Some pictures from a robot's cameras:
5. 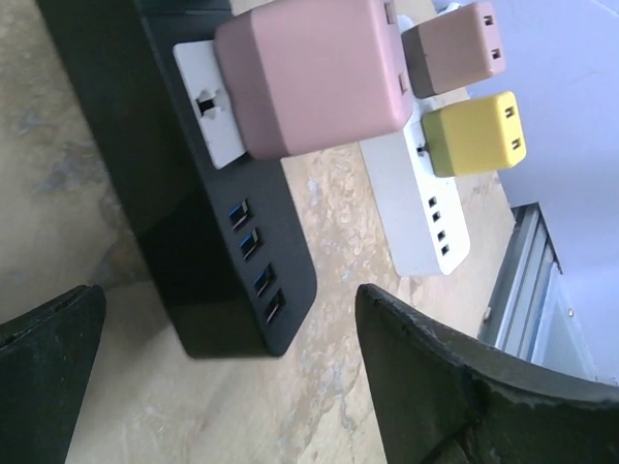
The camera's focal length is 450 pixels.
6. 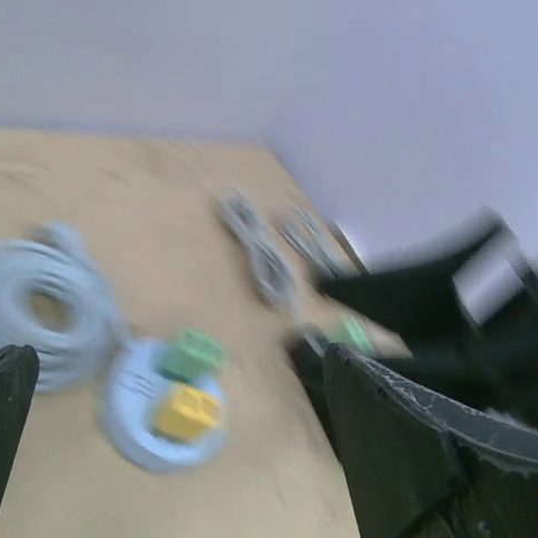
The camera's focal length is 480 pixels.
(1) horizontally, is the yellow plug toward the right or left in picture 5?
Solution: Right.
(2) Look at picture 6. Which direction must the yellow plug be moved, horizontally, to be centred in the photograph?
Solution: Right.
